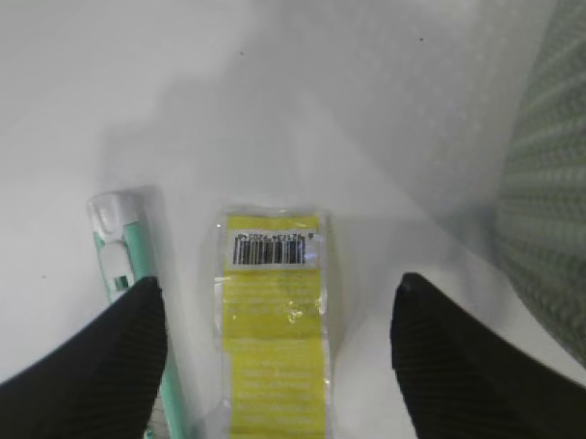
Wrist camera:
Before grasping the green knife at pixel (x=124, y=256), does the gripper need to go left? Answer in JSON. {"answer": true}
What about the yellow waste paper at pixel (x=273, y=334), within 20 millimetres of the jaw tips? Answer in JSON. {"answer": false}
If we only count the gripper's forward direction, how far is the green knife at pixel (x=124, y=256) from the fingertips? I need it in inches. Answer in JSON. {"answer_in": 1.6}
